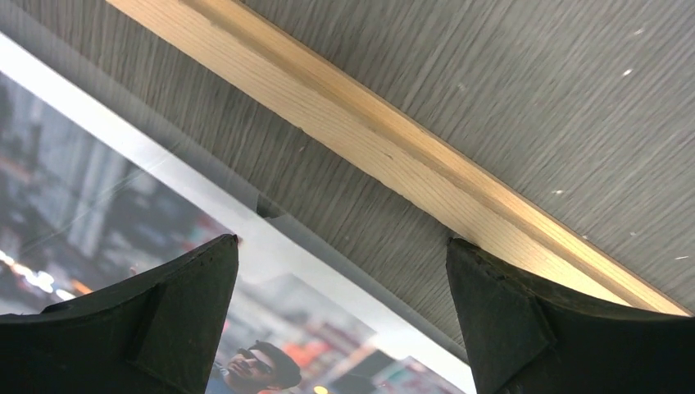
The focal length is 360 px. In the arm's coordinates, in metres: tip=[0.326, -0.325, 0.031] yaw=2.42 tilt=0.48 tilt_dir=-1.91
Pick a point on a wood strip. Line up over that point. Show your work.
Wood strip: pixel (213, 29)
Spot straight below the gripper: (346, 230)
Offset right in the image ~ -0.042 m
Offset up in the image ~ 0.081 m
Image right, in the arm's axes = (cos(yaw), sin(yaw)) = (cos(2.42), sin(2.42)) = (-0.751, 0.661)
Image up, in the arm's axes = (-sin(yaw), cos(yaw)) = (-0.661, -0.751)
Move = offset right * image right + offset up * image up = -0.042 * (-0.751, 0.661) + 0.081 * (-0.661, -0.751) = (-0.022, -0.089) m
Goal = tip + move = (0.326, -0.325) + (-0.022, -0.089) = (0.304, -0.414) m
Length of the move = sqrt((-0.022)**2 + (-0.089)**2) = 0.092 m
Lined up before the move (within 0.02 m)? 0.092 >= 0.02, so no
